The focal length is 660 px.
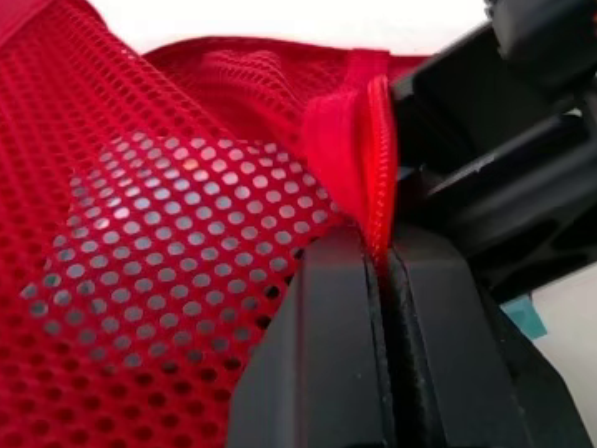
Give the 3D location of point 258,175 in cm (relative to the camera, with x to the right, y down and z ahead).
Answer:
(-0.7, -0.9, 12.2)

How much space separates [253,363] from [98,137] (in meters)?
0.08

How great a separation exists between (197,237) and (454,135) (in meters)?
0.05

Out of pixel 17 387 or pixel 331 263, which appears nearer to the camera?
pixel 331 263

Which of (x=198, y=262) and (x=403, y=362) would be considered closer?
(x=403, y=362)

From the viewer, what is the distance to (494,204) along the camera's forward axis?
104 mm

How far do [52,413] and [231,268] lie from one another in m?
0.04

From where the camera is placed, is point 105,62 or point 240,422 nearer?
point 240,422

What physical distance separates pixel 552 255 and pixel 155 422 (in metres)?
0.07

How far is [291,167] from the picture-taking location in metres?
0.12

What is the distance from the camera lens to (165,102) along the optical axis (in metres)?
0.14

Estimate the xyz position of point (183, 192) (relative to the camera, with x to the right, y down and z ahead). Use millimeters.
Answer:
(-21, -6, 121)

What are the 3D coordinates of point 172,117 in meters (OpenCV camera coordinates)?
(-0.025, -0.022, 0.132)

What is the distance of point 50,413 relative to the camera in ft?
0.33

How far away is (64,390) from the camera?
10.3 centimetres

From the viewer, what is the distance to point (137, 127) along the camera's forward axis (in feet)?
0.43

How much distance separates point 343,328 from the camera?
0.07 metres

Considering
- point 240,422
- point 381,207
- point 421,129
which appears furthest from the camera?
point 421,129

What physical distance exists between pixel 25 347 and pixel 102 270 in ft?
0.06

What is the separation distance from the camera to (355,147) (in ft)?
0.33

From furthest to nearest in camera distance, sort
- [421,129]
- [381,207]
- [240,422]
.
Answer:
[421,129], [381,207], [240,422]

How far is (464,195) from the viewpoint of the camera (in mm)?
107

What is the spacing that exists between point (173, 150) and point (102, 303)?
3.3cm
